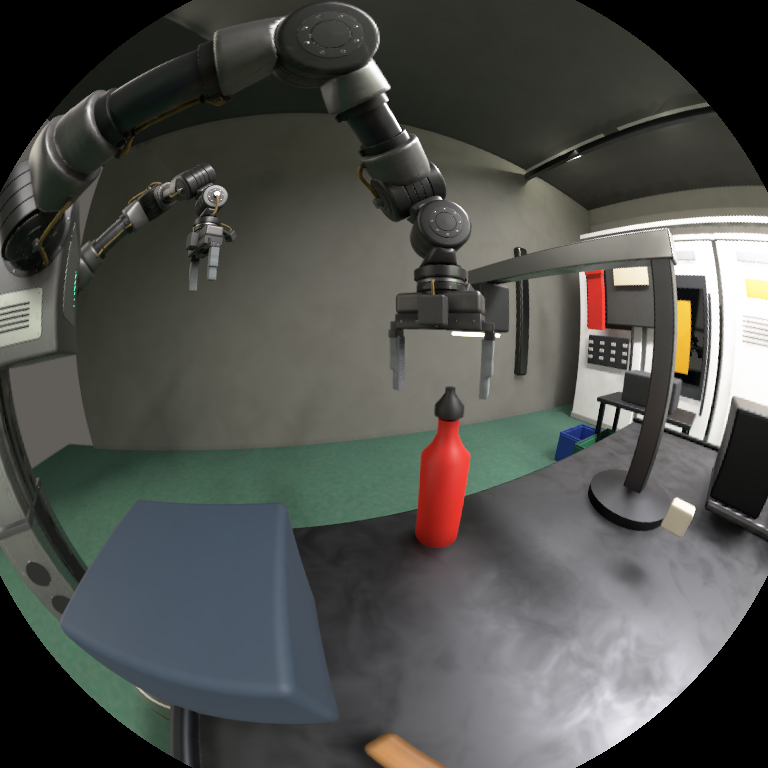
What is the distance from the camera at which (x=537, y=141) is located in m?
1.955

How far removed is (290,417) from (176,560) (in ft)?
8.345

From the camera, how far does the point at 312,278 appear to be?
2304mm

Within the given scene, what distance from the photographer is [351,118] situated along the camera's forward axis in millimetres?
170

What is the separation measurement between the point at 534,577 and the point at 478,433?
9.179ft

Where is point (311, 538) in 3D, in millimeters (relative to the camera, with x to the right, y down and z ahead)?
(-109, 232, 330)

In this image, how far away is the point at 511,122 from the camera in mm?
1744

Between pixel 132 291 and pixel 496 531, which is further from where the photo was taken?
pixel 132 291

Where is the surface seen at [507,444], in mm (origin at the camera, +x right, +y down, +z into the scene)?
(1324, 649, 2506)

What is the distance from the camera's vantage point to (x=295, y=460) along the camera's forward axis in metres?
2.246

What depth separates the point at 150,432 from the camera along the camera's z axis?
2.025m

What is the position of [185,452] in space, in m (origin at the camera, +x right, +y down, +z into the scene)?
(-2.145, 0.740, 2.152)

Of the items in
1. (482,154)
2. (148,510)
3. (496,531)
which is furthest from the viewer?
(482,154)

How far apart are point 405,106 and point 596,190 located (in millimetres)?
3625

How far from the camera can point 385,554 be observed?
0.305 m

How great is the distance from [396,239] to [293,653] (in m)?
2.917

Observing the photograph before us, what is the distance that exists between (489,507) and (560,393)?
4.332 m

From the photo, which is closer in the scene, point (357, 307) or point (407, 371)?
point (357, 307)

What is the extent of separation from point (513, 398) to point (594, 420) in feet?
4.236

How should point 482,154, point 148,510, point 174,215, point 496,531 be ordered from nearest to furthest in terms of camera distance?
point 148,510 < point 496,531 < point 174,215 < point 482,154

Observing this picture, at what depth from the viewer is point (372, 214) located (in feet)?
7.635

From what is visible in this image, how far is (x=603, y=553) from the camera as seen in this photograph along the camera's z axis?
224 mm

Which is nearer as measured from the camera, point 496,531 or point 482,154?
point 496,531
